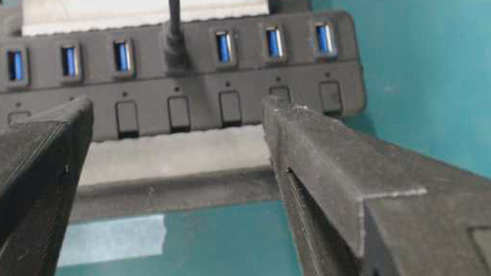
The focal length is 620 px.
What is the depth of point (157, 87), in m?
0.24
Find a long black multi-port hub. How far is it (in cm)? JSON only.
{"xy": [298, 57], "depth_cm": 25.2}
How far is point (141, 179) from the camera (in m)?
0.24
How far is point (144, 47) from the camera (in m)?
0.25
